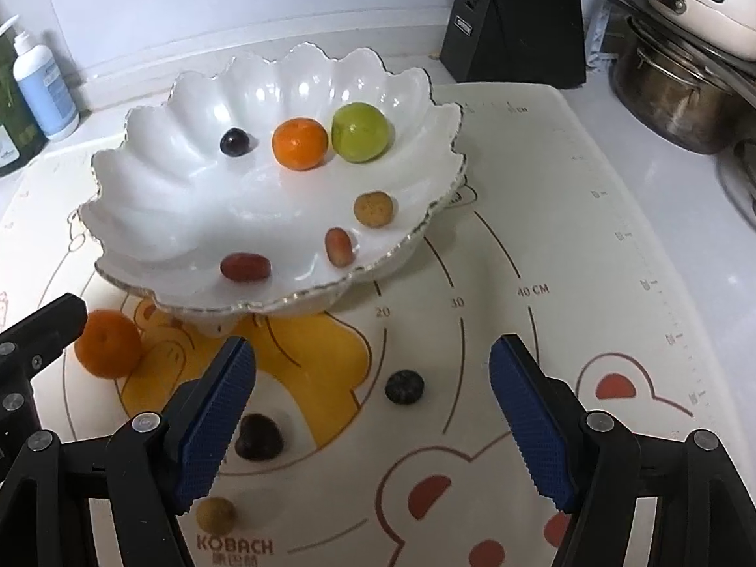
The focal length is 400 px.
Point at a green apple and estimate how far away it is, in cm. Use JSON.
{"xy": [360, 131], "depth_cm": 30.5}
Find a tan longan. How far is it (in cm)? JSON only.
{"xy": [372, 209], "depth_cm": 27.2}
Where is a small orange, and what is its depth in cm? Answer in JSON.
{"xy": [300, 144], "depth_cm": 30.7}
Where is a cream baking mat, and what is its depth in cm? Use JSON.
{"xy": [496, 241], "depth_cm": 28.7}
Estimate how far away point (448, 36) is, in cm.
43.1
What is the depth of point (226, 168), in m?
0.34
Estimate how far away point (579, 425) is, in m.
0.07
